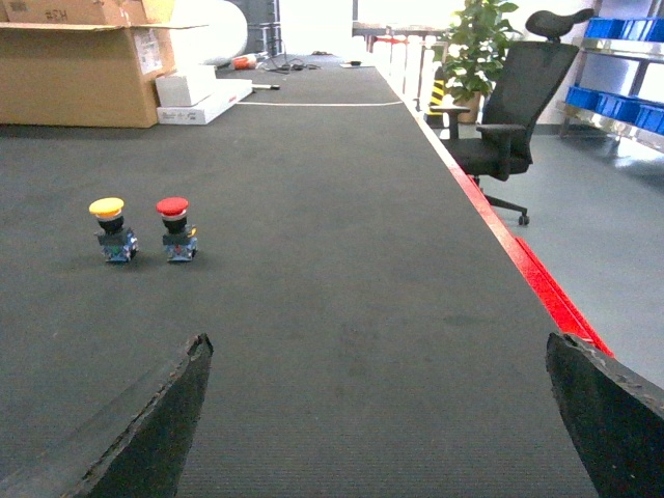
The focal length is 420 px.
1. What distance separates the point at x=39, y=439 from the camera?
~32.3 centimeters
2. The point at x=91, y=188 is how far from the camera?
~77.1 centimeters
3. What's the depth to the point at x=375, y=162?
~91.4 centimeters
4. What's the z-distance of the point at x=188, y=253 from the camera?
~53.7 centimeters
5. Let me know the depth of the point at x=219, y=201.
~72.2 centimeters
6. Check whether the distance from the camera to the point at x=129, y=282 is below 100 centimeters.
Yes
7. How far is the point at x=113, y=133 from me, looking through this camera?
~108.2 centimeters
